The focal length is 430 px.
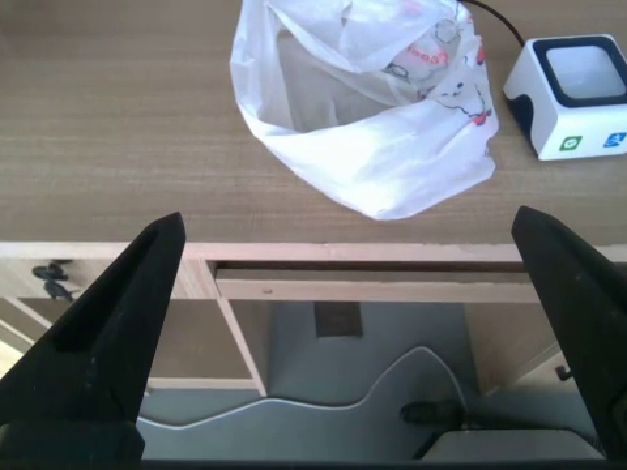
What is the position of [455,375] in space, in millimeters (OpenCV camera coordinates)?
(333, 333, 1015)

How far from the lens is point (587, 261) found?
0.324 feet

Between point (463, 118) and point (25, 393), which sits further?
point (463, 118)

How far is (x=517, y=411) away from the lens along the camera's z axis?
97.9 cm

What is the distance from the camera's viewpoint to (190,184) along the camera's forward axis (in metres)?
0.414

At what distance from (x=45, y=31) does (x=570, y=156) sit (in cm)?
64.4

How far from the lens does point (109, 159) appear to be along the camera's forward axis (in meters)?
0.430

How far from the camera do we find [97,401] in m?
0.078

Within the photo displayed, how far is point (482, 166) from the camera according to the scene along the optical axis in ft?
1.328

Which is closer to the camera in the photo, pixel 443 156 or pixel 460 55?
pixel 443 156

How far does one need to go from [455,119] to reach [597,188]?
0.566 feet

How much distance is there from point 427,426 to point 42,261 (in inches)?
33.30

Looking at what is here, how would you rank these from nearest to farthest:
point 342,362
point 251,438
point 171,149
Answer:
point 171,149 < point 251,438 < point 342,362

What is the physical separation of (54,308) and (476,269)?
58.4cm

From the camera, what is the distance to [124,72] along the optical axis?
51.0 centimetres

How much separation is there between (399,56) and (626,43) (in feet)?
1.011

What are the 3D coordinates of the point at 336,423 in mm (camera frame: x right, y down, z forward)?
(50, 420, 948)

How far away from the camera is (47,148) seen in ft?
1.439

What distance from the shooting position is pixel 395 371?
1.015 metres

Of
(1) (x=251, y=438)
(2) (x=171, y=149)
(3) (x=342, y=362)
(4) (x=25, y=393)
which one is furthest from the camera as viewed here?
(3) (x=342, y=362)

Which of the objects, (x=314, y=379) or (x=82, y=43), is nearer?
(x=82, y=43)

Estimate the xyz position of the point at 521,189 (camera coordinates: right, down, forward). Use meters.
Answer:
(0.200, -0.043, 0.418)

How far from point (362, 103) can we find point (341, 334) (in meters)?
0.699
